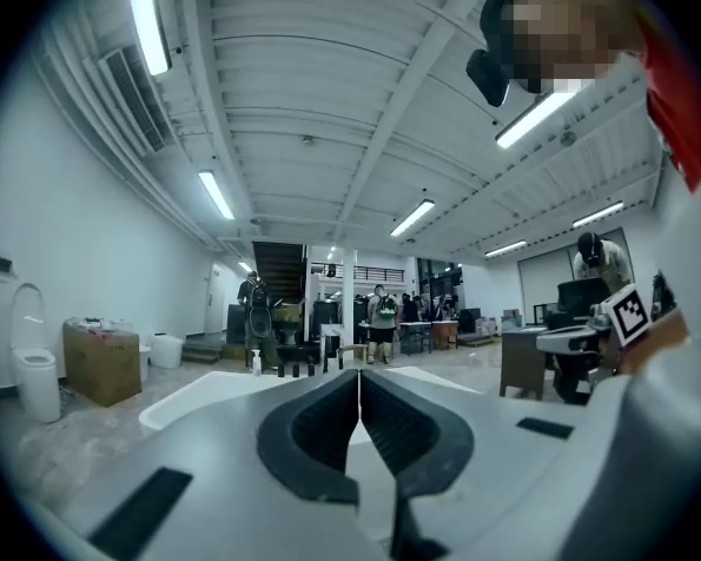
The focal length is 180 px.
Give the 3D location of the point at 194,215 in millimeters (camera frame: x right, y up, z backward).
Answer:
(-3097, 1295, -2777)

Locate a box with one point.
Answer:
(100, 364)

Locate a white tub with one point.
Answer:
(199, 398)

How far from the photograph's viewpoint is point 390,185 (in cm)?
245.4

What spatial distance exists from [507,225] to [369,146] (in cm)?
358.9

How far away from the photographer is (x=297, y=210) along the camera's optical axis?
315.7 cm

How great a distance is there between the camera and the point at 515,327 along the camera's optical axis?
13.150 ft

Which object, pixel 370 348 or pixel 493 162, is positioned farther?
pixel 370 348

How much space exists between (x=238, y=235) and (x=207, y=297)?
191.7 centimetres

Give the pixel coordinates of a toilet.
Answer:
(35, 381)

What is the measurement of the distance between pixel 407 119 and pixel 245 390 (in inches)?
101.62

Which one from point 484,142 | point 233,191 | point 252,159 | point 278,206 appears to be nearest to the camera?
point 484,142

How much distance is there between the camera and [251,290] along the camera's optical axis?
8.501 ft

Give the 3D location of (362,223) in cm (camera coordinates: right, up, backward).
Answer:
(24.5, 120.7, -363.3)

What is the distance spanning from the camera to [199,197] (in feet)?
7.730

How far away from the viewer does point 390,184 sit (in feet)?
7.964

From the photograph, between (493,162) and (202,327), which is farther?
(202,327)

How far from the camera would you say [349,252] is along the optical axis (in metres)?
4.168

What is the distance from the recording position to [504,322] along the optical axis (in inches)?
167.39

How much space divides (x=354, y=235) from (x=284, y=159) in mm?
2445
